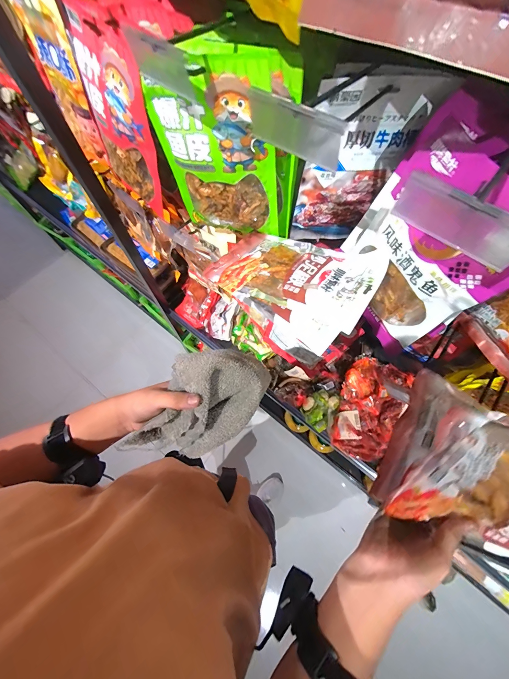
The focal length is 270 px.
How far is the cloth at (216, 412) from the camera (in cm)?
36.0
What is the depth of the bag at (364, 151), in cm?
44.1
